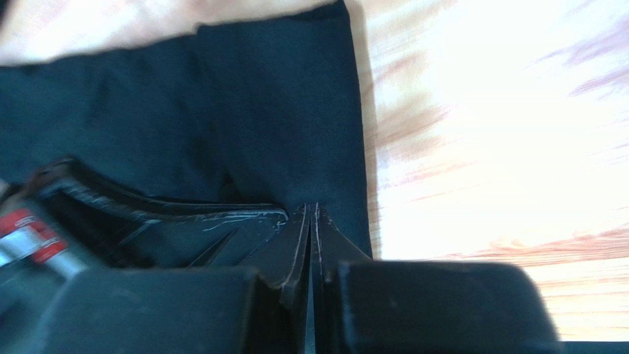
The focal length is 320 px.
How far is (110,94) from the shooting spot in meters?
0.220

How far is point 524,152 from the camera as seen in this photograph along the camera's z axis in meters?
0.155

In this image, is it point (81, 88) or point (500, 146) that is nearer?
point (500, 146)

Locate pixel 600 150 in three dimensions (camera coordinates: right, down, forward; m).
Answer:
(0.133, -0.012, 0.144)

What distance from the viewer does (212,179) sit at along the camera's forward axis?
0.708ft

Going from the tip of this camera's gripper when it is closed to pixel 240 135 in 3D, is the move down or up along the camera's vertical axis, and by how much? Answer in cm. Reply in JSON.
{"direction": "up", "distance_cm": 4.2}

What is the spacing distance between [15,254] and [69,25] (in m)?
0.181

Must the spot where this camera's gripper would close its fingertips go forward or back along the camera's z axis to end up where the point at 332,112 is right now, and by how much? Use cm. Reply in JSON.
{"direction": "forward", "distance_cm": 2.6}

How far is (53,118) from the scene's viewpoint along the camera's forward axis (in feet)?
0.800

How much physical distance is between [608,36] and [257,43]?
0.518 feet

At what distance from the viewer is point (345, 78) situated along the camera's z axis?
0.549ft

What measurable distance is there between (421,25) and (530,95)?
60mm

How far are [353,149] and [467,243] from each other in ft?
0.287

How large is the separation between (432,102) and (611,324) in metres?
0.161

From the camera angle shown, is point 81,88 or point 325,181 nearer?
point 325,181

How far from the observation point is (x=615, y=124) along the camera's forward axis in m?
0.138

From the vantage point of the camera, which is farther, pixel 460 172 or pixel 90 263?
pixel 460 172

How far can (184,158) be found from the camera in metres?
0.219

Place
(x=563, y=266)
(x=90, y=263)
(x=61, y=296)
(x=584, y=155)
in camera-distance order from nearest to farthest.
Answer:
(x=61, y=296), (x=90, y=263), (x=584, y=155), (x=563, y=266)

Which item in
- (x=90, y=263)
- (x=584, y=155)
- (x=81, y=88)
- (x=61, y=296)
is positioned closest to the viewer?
(x=61, y=296)

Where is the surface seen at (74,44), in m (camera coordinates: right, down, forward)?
(-0.168, -0.094, 0.223)

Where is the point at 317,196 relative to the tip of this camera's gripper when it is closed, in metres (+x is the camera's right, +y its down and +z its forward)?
(0.005, -0.004, 0.047)

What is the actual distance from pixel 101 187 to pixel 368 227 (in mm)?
145

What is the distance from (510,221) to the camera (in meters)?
0.171

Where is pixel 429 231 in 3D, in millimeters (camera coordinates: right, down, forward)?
(72, 33, 191)

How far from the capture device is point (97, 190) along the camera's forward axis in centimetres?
12.8

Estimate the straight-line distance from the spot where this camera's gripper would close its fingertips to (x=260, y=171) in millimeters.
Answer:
62
